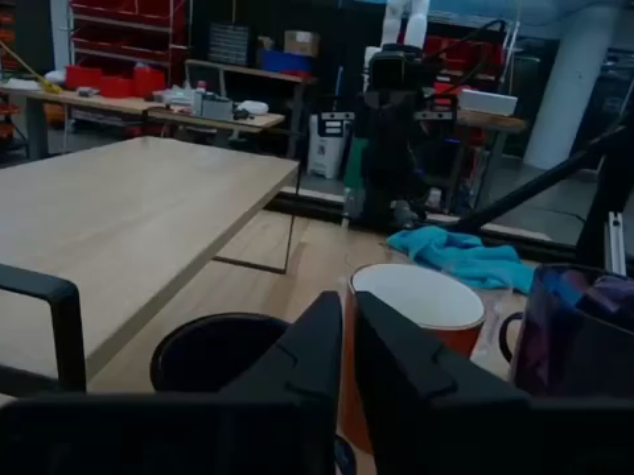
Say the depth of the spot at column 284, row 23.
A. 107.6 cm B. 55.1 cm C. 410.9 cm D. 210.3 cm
C.
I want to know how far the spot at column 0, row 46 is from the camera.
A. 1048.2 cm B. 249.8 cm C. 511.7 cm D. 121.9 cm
B.
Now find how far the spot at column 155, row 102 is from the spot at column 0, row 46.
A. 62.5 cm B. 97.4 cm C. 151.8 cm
B.
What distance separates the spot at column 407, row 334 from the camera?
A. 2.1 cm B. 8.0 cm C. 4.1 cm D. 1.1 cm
B.
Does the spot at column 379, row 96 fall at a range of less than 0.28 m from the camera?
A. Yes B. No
B.
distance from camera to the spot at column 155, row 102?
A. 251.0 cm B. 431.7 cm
A.
